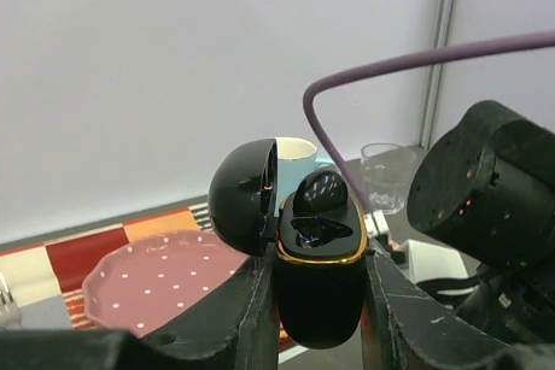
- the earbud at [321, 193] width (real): 0.6 inches
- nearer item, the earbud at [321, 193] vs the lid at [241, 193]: the lid
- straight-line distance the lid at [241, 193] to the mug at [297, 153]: 21.6 inches
